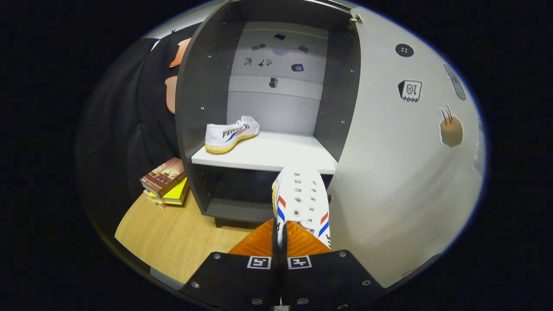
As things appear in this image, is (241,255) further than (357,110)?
No

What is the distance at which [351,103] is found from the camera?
0.875 ft

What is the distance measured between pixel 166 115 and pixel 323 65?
86.9cm

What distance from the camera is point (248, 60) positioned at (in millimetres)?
374

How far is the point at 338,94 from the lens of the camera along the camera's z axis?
1.074ft

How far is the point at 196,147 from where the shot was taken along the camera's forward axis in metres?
0.280

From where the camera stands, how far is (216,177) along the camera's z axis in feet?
1.421

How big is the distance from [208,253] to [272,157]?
0.391 m

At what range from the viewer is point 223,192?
1.368 feet

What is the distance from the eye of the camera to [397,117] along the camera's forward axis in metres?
0.130

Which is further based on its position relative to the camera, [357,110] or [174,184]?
[174,184]

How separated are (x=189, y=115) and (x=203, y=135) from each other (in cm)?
9.2

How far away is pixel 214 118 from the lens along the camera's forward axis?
364 mm

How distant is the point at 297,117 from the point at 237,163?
0.326 meters

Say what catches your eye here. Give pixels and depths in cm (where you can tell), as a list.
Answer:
- shoe cabinet (194, 108): 23.5 cm
- white shoe (302, 201)
- light wooden tabletop (173, 237)

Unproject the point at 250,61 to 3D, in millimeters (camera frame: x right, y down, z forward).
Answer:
(-105, -407, 378)

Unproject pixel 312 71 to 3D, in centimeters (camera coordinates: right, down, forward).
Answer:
(11.7, -37.3, 40.3)

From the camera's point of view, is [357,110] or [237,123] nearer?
[357,110]
